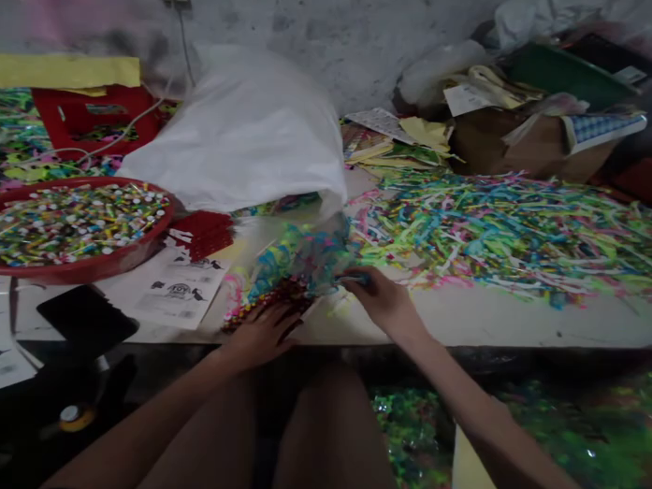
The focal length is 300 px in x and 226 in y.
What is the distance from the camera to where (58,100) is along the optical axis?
0.613m

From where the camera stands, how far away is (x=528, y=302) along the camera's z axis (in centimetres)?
72.6

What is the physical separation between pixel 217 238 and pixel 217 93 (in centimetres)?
48.3

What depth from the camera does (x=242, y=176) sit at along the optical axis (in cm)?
62.9

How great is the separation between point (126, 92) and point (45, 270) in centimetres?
62.5

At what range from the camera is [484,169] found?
1.083m

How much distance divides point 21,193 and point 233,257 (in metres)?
0.466

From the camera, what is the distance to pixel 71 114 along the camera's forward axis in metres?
0.824

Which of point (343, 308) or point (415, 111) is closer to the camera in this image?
point (343, 308)

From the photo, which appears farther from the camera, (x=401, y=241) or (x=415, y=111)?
(x=415, y=111)

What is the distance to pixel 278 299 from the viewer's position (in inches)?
22.61

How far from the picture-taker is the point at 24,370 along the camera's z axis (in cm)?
43.1

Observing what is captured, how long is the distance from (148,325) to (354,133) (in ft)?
3.553

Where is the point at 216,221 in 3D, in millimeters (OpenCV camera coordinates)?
(-219, -60, 565)

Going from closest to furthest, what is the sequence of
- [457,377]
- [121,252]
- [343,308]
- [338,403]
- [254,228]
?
[457,377], [121,252], [338,403], [343,308], [254,228]

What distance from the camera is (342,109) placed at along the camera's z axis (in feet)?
4.127

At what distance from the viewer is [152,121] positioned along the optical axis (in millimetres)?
757

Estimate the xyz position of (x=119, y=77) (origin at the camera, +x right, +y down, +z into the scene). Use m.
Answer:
(-0.482, -0.520, 0.593)

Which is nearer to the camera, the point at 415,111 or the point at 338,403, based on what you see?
the point at 338,403

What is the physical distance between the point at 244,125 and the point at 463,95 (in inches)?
26.72

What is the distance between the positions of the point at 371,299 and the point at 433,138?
1022 mm

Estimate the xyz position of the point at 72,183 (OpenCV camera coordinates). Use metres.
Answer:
(-0.552, -0.174, 0.570)

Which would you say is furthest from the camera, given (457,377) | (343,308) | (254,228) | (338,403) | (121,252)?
(254,228)
